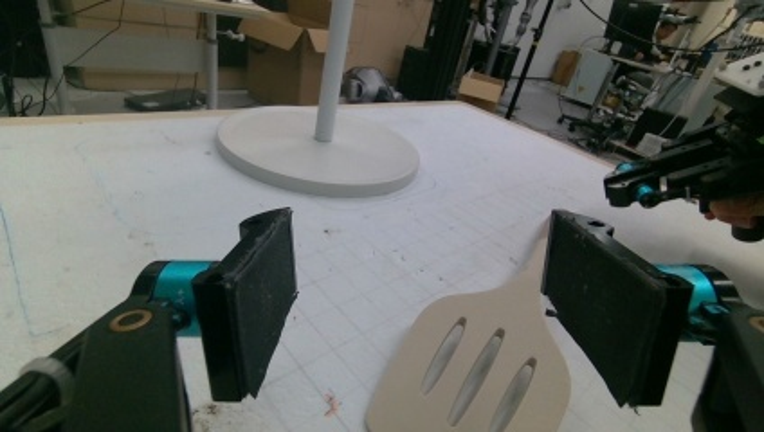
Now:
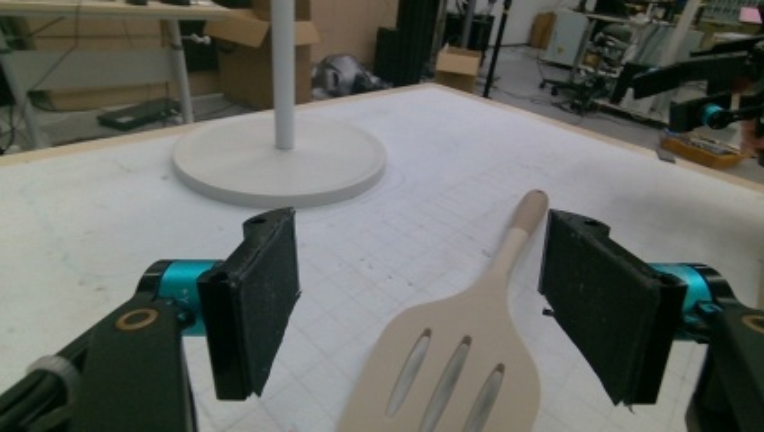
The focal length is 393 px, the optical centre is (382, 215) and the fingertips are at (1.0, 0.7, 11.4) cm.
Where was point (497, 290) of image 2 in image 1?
[527, 292]
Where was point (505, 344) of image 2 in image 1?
[537, 341]
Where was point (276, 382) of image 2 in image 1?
[313, 349]
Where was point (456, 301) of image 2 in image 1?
[488, 297]
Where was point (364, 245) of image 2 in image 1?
[397, 238]
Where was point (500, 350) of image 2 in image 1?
[531, 345]
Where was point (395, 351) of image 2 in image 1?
[430, 335]
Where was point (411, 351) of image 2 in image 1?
[446, 337]
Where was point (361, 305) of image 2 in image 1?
[394, 291]
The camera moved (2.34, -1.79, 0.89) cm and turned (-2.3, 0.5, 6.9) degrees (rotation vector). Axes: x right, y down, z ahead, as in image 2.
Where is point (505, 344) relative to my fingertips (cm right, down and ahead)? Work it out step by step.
In image 1: (537, 341)
Lens distortion: small
With the camera's turn undone = (537, 341) rotated by (2.3, -0.5, -6.9) degrees = (544, 305)
Disparity in x = 544 - 505 = 39 px
Pixels from centre = 544 - 382 = 162 px
Depth = (focal length × move right - pixels from centre × move ahead) / disparity = (393 × 2.34 - 162 × 0.89) / 39 = (919.62 - 144.18) / 39 = 775.44 / 39 = 19.9 cm
Right of the camera = (x - centre x) × depth / focal length = (505 - 382) × 19.9 / 393 = 6.2 cm
Down from the camera = (y - centre y) × depth / focal length = (344 - 215) × 19.9 / 393 = 6.5 cm
Offset = (right, down, depth) - fingertips = (6.2, 6.5, 19.9) - (1.0, 0.7, 11.4) = (5.2, 5.8, 8.5) cm
Would the fingertips close on that exact spot? no
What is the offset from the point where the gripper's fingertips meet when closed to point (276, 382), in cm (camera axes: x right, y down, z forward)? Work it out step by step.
In image 1: (313, 349)
Lens distortion: small
With the camera's turn undone = (313, 349) rotated by (2.3, -0.5, -6.9) degrees = (326, 339)
Disparity in x = 326 - 276 = 50 px
Pixels from centre = 326 - 382 = -56 px
Depth = (focal length × move right - pixels from centre × move ahead) / disparity = (393 × 2.34 - (-56) × 0.89) / 50 = (919.62 - (-49.84)) / 50 = 969.46 / 50 = 19.4 cm
Right of the camera = (x - centre x) × depth / focal length = (276 - 382) × 19.4 / 393 = -5.2 cm
Down from the camera = (y - centre y) × depth / focal length = (382 - 215) × 19.4 / 393 = 8.2 cm
Offset = (right, down, depth) - fingertips = (-5.2, 8.2, 19.4) - (1.0, 0.7, 11.4) = (-6.2, 7.5, 8.0) cm
Would the fingertips close on that exact spot? no
